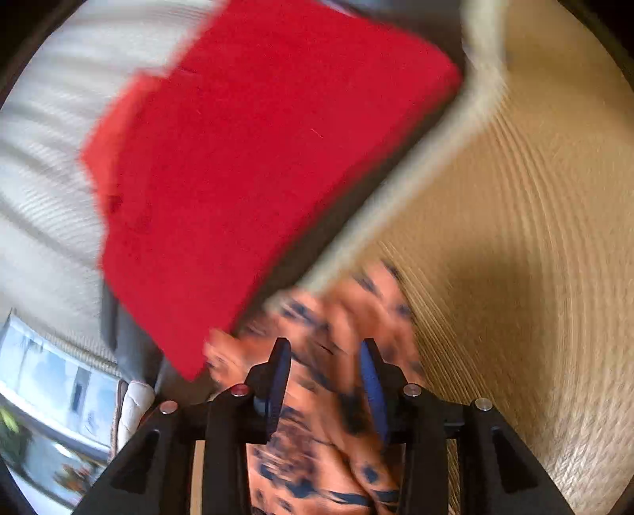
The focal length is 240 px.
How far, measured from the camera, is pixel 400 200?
0.966ft

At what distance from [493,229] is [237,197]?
40.0cm

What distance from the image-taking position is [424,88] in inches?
11.23

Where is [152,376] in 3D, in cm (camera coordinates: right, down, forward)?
(-64.2, 37.6, 72.0)

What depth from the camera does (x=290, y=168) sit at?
37.6 centimetres

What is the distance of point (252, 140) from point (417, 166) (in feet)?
0.923

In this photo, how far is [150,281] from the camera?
1.755ft

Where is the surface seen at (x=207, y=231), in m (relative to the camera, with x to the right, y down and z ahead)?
(-0.224, -0.093, 0.446)

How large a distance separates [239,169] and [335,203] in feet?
0.610

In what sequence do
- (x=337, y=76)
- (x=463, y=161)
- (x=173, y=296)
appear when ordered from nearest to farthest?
(x=463, y=161), (x=337, y=76), (x=173, y=296)

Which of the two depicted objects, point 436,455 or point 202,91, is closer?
point 436,455

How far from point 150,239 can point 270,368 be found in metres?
0.579

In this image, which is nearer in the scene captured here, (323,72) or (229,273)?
(323,72)

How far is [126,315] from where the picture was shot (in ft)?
2.116

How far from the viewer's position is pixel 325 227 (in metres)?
0.401

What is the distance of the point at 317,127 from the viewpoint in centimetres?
34.5

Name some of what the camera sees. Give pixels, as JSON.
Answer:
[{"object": "white patterned fabric", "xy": [44, 166]}]

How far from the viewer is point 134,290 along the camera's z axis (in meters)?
0.567
